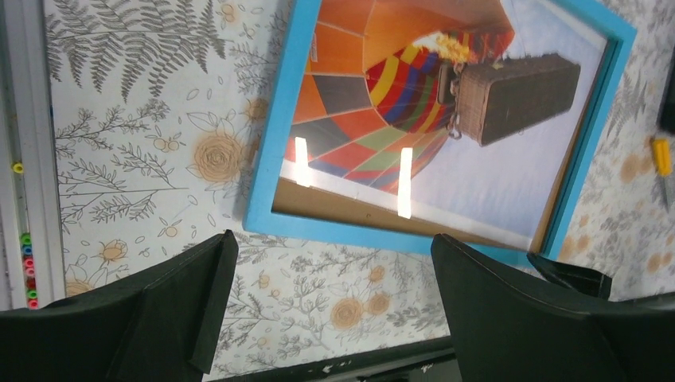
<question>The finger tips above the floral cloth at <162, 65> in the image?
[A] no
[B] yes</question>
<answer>A</answer>
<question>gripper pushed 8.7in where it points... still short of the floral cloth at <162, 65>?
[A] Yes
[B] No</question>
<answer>B</answer>
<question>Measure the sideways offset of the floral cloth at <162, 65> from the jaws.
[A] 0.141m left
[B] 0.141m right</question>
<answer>A</answer>
